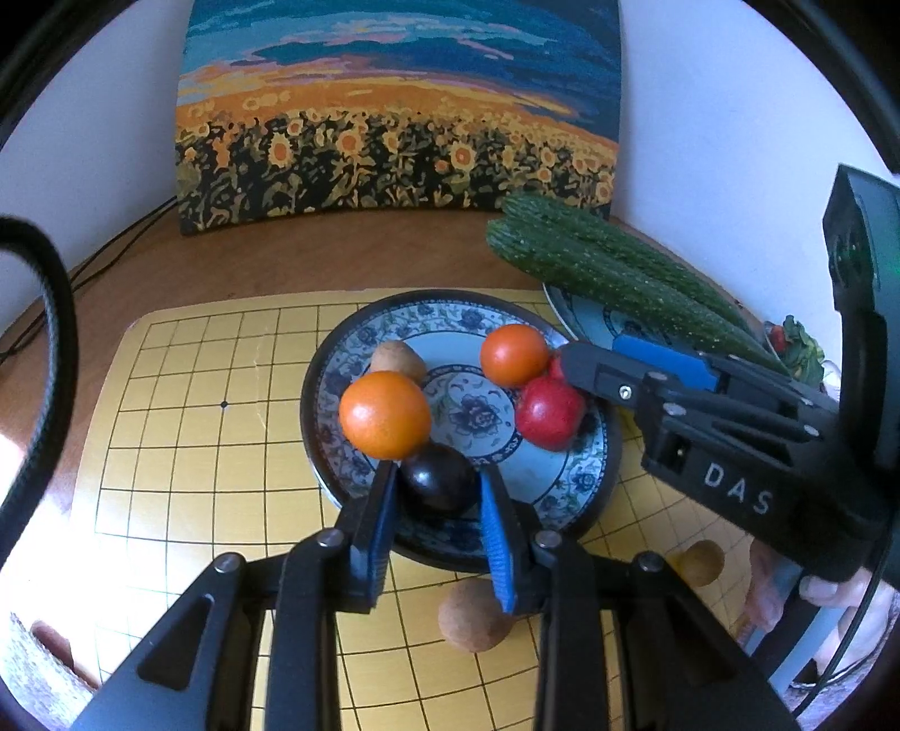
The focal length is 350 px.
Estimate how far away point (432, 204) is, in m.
0.30
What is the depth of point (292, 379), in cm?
16.0
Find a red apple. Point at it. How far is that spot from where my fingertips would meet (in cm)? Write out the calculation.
Where the fingertips would meet: pixel (435, 474), depth: about 13.1 cm
Red apple: pixel (551, 409), depth: about 13.4 cm
Forward = object depth - fingertip depth = 13.4 - 13.1 = 0.3 cm
Right of the fingertips: about 4.7 cm
Down from the fingertips: about -2.5 cm
Total distance = sqrt(forward^2 + right^2 + down^2) = sqrt(0.3^2 + 4.7^2 + (-2.5)^2) = 5.3 cm
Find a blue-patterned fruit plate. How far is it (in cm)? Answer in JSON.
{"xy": [445, 326], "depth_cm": 19.0}
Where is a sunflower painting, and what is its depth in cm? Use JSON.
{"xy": [310, 105], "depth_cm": 21.2}
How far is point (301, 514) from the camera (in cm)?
12.1
